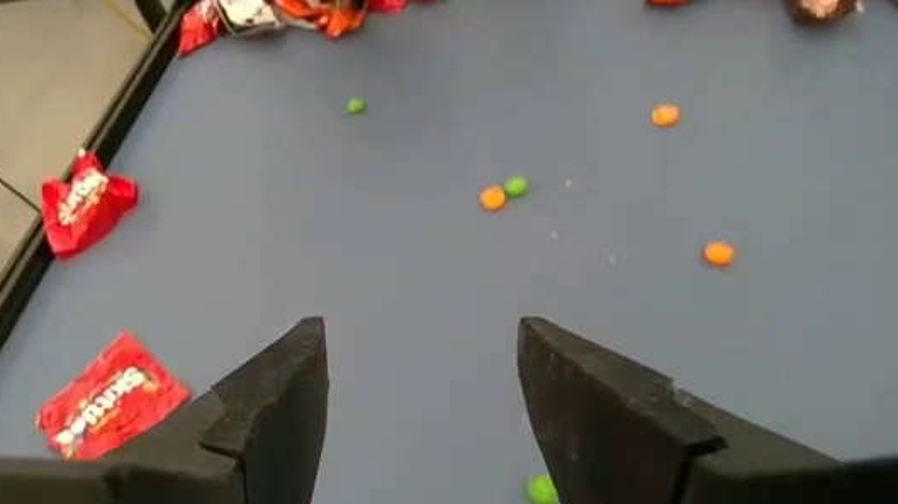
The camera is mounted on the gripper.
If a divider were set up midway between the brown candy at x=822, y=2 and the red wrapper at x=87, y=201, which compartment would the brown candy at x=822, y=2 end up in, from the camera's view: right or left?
right
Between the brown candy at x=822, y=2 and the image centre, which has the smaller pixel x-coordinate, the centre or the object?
the centre
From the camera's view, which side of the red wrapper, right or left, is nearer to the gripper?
right
